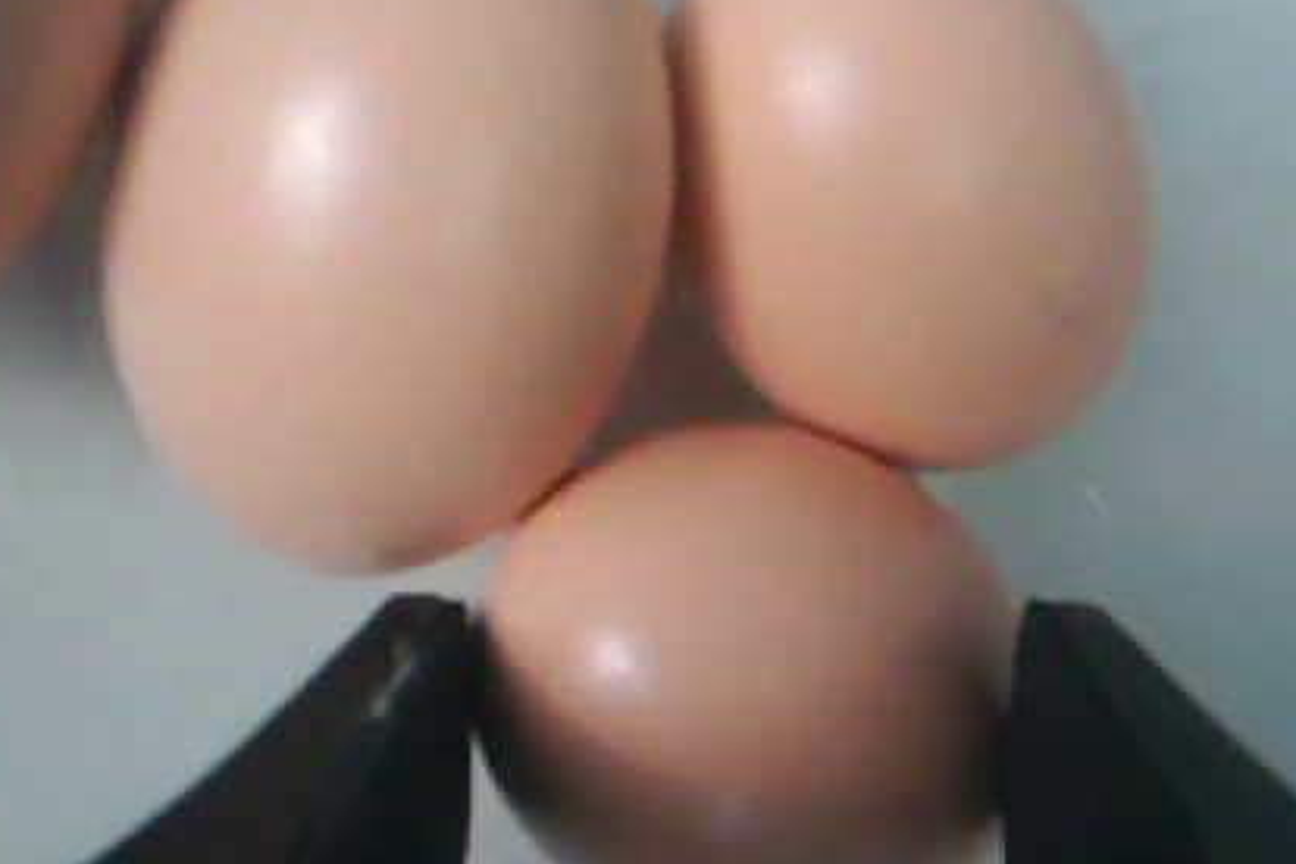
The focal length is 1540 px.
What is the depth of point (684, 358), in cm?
14.7
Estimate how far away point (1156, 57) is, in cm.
17.4
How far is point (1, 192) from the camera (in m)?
0.094
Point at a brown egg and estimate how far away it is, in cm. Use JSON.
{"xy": [749, 633], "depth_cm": 10.7}
